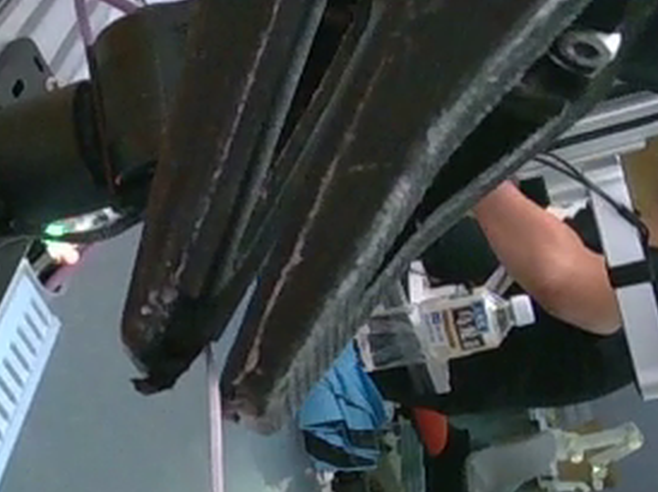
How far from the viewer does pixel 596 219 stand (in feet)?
2.689

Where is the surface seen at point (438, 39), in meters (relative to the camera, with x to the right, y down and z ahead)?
(0.009, -0.018, 0.085)

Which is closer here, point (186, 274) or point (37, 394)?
point (186, 274)

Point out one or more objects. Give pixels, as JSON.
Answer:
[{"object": "card", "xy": [219, 440]}]

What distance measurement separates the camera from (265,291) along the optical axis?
0.087 meters

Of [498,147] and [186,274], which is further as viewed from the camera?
[498,147]

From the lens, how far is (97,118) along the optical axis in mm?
414

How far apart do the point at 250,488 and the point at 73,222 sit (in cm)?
32.5

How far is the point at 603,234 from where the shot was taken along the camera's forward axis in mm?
805

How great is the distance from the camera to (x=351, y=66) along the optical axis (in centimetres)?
8.8

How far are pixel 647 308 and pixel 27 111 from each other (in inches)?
21.87

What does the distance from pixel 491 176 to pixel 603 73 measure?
1.9cm

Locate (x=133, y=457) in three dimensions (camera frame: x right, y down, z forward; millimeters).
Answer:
(-114, 123, 539)

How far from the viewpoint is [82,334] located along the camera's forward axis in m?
0.513

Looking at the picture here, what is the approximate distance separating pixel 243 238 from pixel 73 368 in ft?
1.403

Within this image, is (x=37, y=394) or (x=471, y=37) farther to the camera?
(x=37, y=394)

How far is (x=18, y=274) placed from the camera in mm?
454

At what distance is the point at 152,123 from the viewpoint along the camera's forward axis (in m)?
0.383
